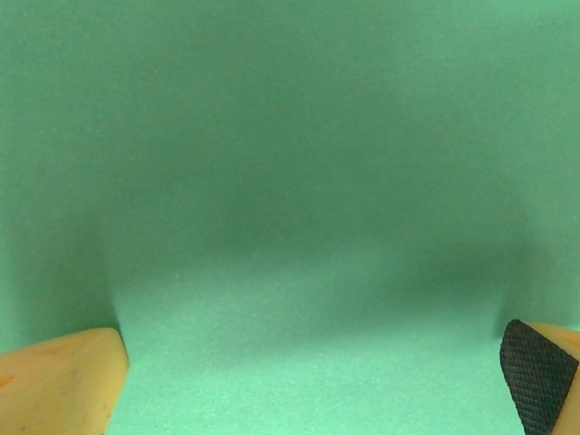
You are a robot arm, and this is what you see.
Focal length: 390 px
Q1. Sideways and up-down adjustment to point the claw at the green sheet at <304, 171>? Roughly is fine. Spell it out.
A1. zero centimetres left, four centimetres up

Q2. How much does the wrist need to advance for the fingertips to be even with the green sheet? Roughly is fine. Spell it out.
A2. one centimetre

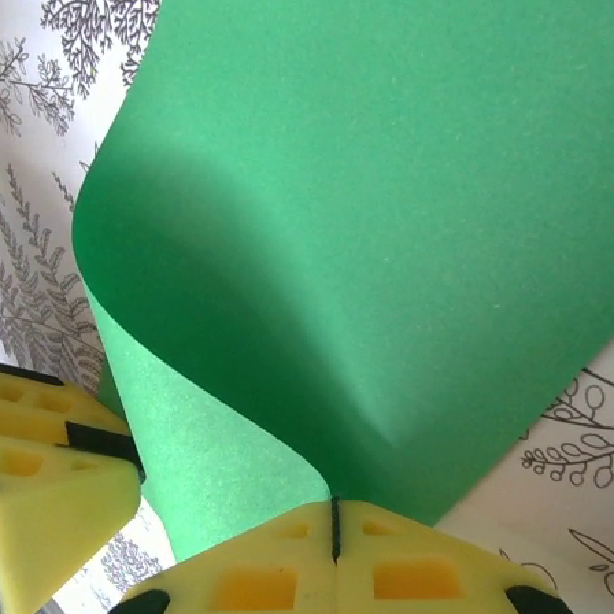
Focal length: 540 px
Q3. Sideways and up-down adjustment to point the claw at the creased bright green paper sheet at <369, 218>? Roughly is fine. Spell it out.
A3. one centimetre right, five centimetres up

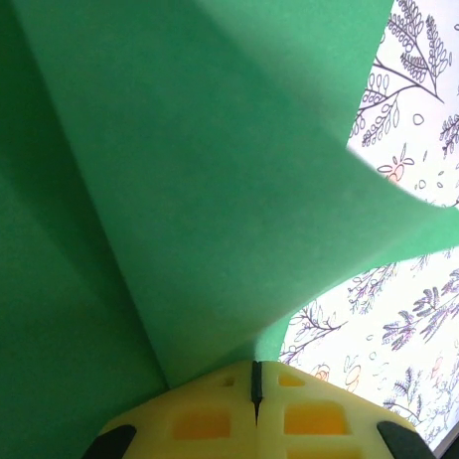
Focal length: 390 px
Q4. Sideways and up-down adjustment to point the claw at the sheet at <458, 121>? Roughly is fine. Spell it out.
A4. seven centimetres right, five centimetres up

